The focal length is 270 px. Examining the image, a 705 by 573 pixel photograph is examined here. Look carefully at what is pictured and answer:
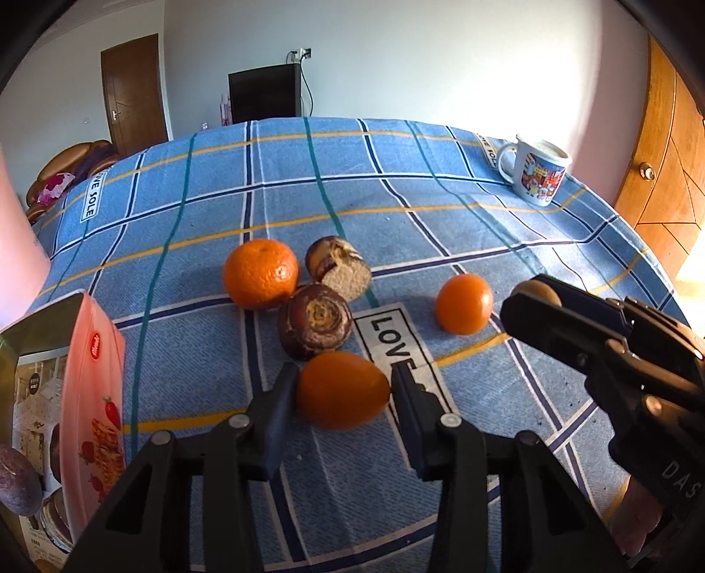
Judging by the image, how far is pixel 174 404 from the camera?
0.115 meters

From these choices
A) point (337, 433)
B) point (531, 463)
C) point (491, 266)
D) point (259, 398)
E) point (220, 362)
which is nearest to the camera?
point (531, 463)

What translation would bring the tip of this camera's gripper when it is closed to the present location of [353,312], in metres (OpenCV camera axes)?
(0.005, -0.028, 0.035)

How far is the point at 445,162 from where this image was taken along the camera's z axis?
335mm

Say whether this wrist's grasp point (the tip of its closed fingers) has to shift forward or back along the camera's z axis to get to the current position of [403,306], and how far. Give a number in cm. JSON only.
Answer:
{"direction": "forward", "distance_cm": 4.0}

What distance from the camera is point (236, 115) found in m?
1.529

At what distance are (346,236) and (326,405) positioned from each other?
0.152 metres

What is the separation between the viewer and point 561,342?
68 millimetres

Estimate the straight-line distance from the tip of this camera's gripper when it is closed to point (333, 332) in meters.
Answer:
0.021

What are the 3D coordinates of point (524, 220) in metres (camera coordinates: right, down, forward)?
(0.230, -0.105, 0.278)

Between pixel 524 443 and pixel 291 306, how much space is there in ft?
0.381

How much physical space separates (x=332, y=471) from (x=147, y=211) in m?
0.315

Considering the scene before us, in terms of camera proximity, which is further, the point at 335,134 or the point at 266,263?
the point at 335,134

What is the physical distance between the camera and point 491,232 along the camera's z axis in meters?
0.239

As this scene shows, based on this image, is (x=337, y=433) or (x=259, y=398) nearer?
(x=259, y=398)

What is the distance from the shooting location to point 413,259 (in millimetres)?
203

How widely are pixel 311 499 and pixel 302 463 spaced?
1.8 cm

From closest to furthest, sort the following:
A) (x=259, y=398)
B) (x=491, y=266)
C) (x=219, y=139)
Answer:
1. (x=259, y=398)
2. (x=491, y=266)
3. (x=219, y=139)

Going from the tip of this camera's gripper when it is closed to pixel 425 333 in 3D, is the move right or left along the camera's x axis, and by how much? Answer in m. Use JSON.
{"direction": "right", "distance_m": 0.049}

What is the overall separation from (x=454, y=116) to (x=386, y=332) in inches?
47.39

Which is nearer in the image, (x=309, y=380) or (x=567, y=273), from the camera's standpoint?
(x=309, y=380)

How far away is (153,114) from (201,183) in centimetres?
431.1

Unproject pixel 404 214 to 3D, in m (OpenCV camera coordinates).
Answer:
(0.058, -0.085, 0.249)

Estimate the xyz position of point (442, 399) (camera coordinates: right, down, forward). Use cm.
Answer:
(5.1, 5.1, 12.9)

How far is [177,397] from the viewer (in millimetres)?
118

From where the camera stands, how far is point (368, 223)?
0.233 m

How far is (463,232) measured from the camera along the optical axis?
237mm
